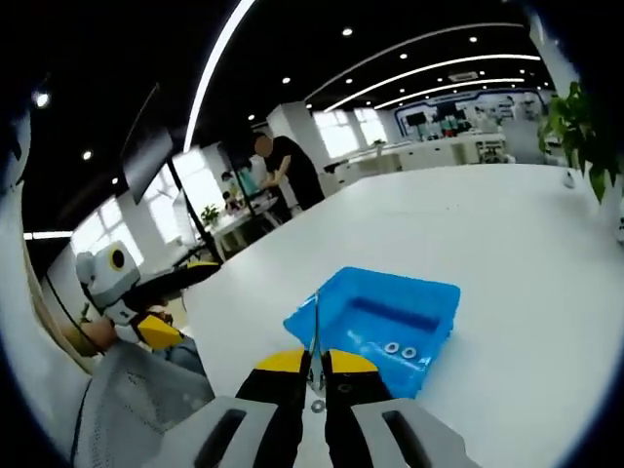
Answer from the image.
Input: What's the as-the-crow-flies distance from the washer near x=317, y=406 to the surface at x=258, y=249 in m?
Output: 0.62
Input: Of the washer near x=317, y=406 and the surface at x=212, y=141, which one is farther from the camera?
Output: surface at x=212, y=141
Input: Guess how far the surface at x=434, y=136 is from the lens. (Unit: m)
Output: 4.16
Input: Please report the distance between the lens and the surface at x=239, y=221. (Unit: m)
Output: 2.07
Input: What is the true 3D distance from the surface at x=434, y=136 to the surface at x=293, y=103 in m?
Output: 3.66
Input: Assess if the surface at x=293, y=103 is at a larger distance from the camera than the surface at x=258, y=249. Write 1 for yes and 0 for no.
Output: 1
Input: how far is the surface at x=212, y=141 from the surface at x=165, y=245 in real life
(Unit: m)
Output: 2.48
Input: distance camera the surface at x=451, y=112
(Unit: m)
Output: 3.14
